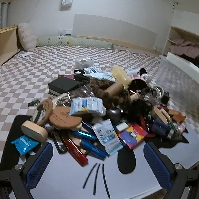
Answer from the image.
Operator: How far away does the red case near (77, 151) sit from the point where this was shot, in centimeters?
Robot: 27.4 cm
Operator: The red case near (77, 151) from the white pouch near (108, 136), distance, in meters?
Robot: 0.101 m
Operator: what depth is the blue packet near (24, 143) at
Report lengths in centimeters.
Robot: 24.8 cm
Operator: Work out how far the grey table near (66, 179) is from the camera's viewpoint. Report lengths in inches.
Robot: 8.8 in
